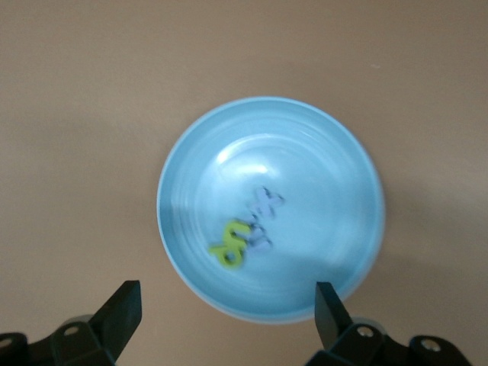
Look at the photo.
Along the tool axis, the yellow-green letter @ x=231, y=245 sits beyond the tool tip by 12.0 cm.
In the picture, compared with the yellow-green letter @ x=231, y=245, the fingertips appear lower.
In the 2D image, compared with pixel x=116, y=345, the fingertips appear higher.
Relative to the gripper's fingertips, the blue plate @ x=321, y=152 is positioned 7.7 cm right, 8.4 cm up and 10.7 cm forward.
